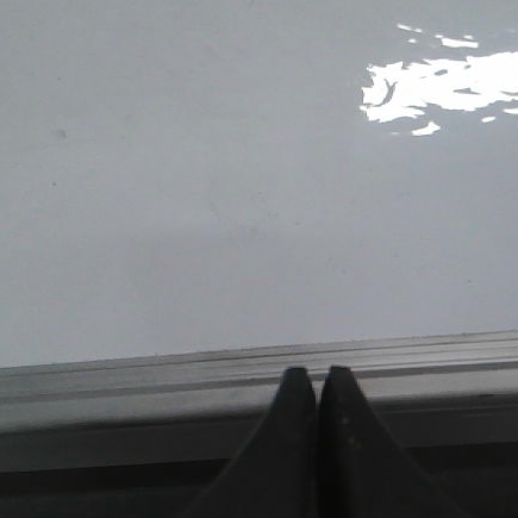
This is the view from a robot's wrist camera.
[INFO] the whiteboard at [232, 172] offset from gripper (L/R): 2.7cm left
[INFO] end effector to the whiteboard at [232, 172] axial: 9.8cm
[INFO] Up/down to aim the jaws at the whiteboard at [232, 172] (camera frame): up
